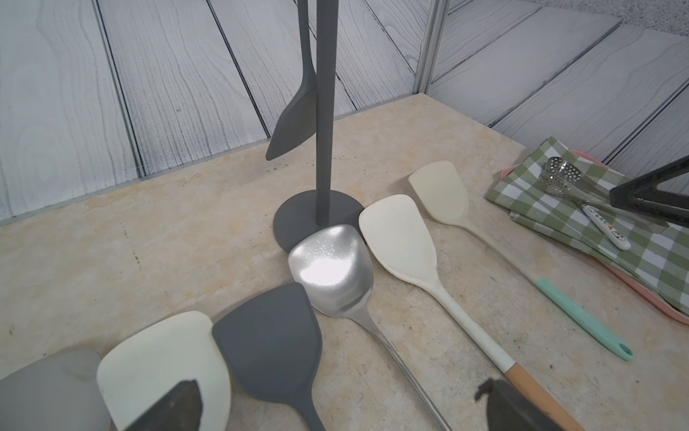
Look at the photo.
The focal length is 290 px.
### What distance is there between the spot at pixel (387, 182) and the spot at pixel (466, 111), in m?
As the crow flies, the spot at pixel (387, 182) to the spot at pixel (466, 111) is 0.367 m.

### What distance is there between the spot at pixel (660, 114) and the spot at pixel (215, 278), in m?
As the crow flies, the spot at pixel (660, 114) to the spot at pixel (215, 278) is 0.705 m.

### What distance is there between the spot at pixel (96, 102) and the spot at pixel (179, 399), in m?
As the crow flies, the spot at pixel (96, 102) to the spot at pixel (179, 399) is 0.473 m.

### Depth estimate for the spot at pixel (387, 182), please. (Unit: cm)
Along the camera's viewing axis, the spot at pixel (387, 182) is 49.4 cm out.

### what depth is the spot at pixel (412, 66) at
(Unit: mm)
Seen from the camera, the spot at pixel (412, 66) lies at a depth of 740 mm.

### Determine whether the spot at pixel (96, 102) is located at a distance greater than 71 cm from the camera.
No.

